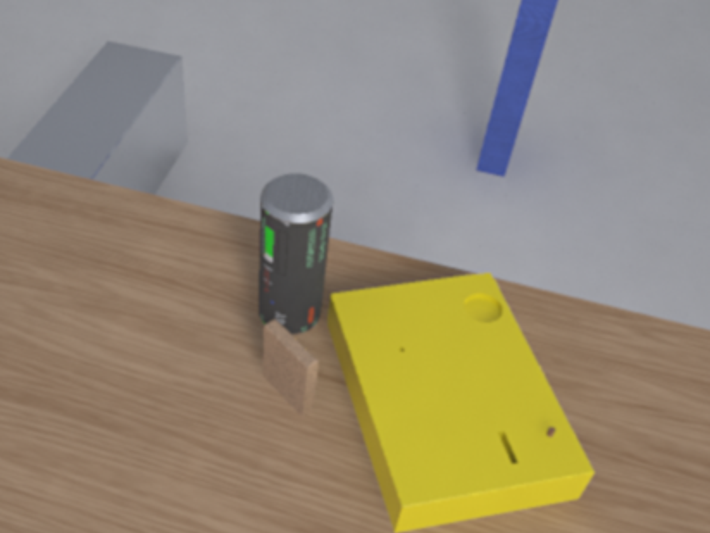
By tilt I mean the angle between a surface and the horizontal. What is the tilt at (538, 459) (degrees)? 0
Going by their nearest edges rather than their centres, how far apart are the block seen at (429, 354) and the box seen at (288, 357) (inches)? 1.3
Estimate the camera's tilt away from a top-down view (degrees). 44
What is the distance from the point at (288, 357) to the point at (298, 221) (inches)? 3.9
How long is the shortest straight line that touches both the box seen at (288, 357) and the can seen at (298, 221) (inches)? 1.4
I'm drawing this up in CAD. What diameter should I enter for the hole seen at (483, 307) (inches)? 1.2
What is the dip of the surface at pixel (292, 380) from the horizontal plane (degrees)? 90
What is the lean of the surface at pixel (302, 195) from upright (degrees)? 90
